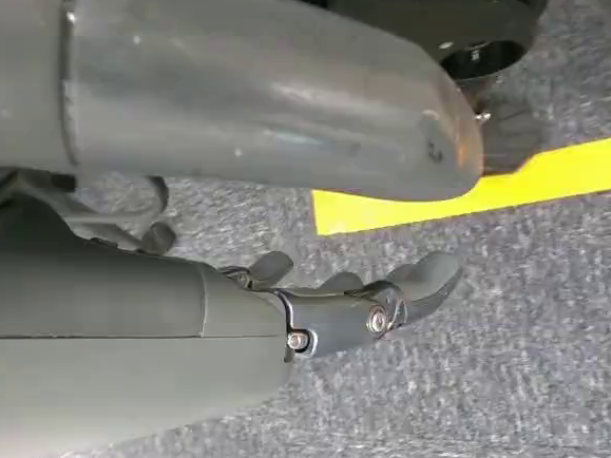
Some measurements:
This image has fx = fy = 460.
In camera coordinates, the point at (468, 377) has a depth of 62.5 centimetres.
In camera coordinates, the point at (598, 277) has a depth of 53.6 centimetres.
In camera coordinates, the point at (569, 245) has a depth of 55.4 centimetres.
In camera coordinates, the point at (434, 375) has a depth of 65.3 centimetres.
In camera coordinates, the point at (579, 231) has a depth of 54.8 centimetres.
In camera coordinates, the point at (401, 362) has a depth of 68.2 centimetres.
The estimated depth of the point at (321, 255) from the camera is 76.5 centimetres.
The point at (598, 277) lies at a distance from the point at (401, 362) of about 29.7 centimetres.
